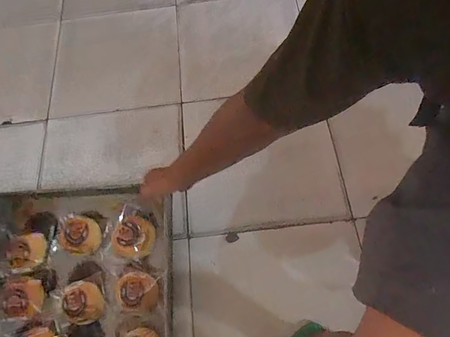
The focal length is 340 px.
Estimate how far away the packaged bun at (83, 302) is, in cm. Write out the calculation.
Edge pixels: (83, 280), (83, 324)
True size ≈ 9.6 cm
Apparent size = 324 − 280 = 44 px
Distance = focal length × true size / apparent size = 340 × 9.6 / 44 = 74.2 cm
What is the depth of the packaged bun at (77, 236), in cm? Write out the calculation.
Edge pixels: (56, 235), (102, 234)
True size ≈ 10.4 cm
Apparent size = √((102 − 56)² + (235 − 234)²) = 46 px
Distance = focal length × true size / apparent size = 340 × 10.4 / 46 = 76.9 cm
